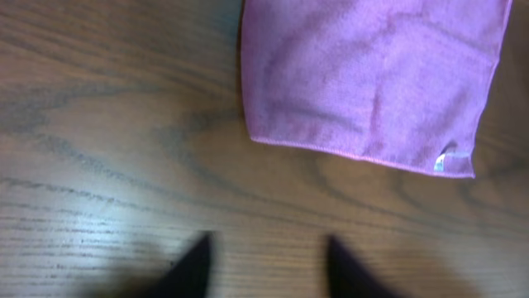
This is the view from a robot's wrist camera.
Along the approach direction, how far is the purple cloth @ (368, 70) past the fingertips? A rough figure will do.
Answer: That'd be 17 cm.
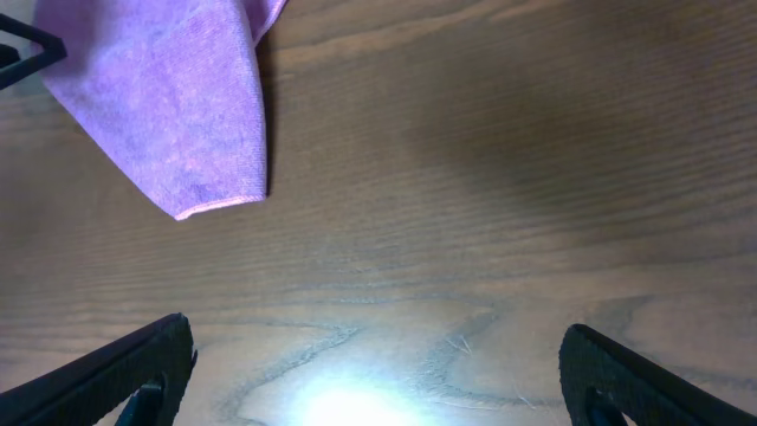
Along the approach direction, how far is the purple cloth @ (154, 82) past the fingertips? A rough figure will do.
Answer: That'd be 23 cm.
